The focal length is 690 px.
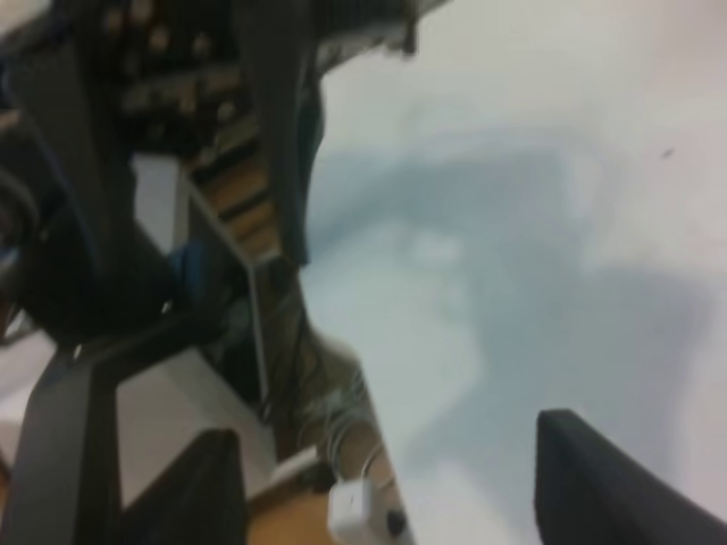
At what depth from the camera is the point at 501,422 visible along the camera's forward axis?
0.336 meters

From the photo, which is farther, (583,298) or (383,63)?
(383,63)

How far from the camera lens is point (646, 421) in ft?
1.003

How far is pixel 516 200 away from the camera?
0.438 meters

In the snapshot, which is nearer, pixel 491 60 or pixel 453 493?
pixel 453 493

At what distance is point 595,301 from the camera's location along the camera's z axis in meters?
0.360

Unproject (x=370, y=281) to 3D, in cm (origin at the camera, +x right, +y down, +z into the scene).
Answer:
(0.3, 0.5, 44.9)

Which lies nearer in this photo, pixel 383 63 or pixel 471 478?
pixel 471 478

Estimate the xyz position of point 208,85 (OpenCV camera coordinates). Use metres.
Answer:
(-0.054, -0.065, 0.240)

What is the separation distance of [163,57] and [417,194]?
0.278 m

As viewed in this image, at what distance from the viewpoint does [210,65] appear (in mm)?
237

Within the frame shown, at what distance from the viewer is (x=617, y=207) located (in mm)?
397

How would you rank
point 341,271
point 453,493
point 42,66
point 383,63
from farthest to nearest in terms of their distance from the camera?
point 383,63
point 341,271
point 453,493
point 42,66

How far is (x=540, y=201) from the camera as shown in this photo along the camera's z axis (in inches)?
16.86

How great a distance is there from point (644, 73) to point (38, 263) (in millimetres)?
392

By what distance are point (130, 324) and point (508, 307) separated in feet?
0.668

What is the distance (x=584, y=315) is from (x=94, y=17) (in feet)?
0.858

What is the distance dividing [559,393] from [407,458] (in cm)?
8.1

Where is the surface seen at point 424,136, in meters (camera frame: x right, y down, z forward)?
(0.045, -0.106, 0.534)

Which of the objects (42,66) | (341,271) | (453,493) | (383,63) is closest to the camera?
(42,66)

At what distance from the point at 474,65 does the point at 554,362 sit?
31.1 centimetres

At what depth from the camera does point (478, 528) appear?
0.306m

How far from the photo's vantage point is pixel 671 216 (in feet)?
1.233
